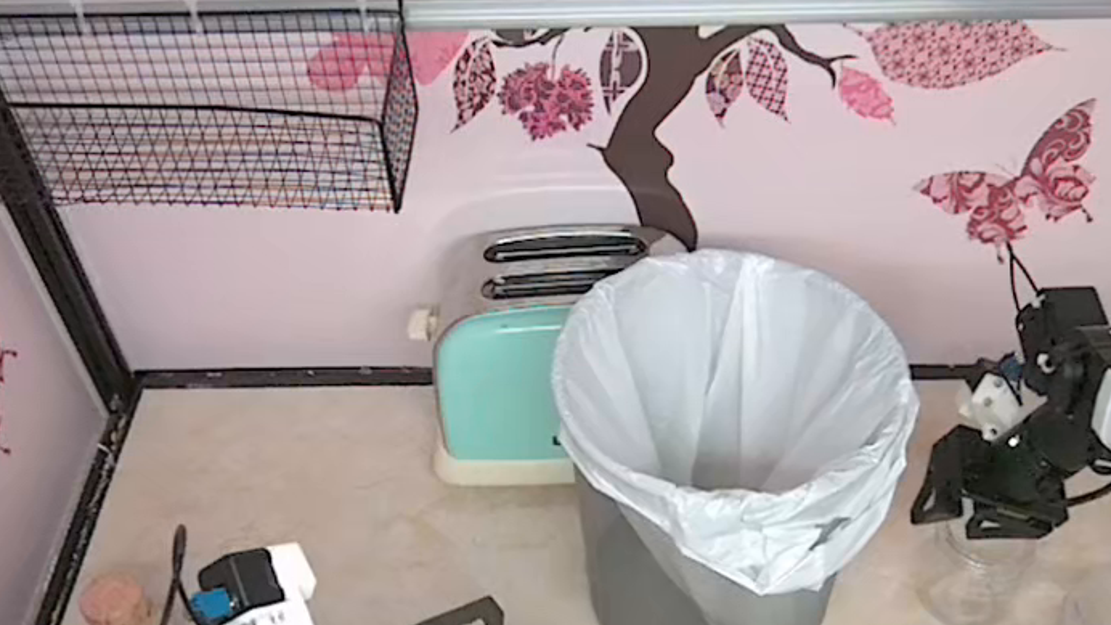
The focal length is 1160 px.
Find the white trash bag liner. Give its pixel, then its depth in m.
(763, 413), 0.989 m
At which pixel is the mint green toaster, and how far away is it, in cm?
(493, 323), 102.2 cm
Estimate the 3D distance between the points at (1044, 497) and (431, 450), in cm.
56.8
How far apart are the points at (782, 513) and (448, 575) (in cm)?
42.0
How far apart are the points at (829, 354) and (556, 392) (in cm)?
23.1
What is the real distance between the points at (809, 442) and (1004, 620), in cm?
26.6
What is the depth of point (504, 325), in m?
1.023
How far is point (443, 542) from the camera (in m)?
1.107
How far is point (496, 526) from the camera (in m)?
1.116
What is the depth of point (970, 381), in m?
0.976
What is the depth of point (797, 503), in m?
0.768
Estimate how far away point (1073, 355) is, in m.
0.779
